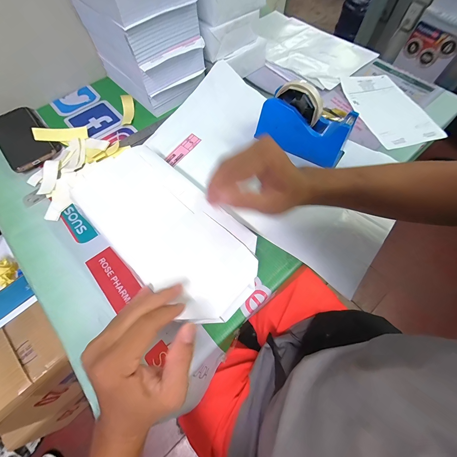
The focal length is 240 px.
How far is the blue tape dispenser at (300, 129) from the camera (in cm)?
40.0
